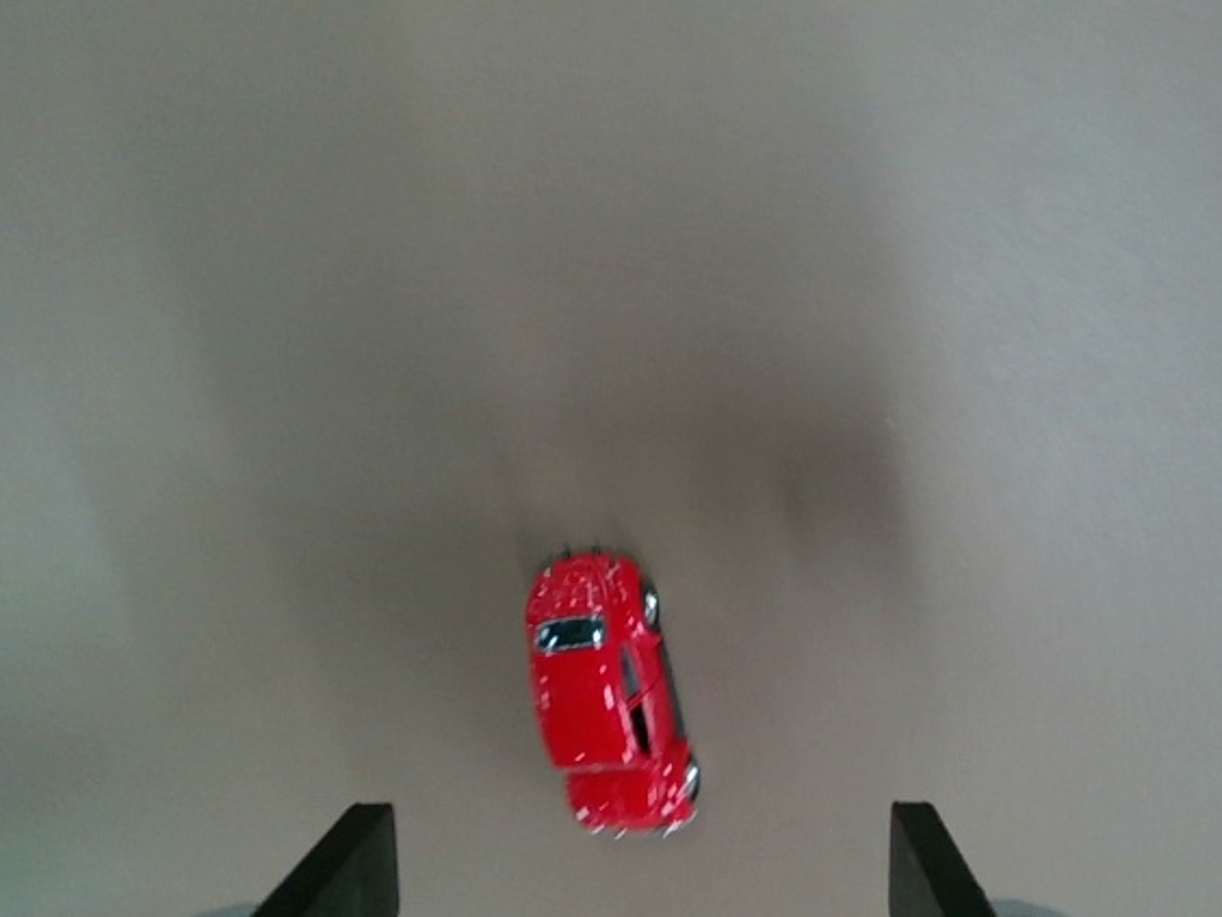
the toy, width
[centimetres] Number only. -> 3.9
how long is the toy
[centimetres] Number only. -> 8.4
i need the depth for the toy
[centimetres] Number only. -> 22.6
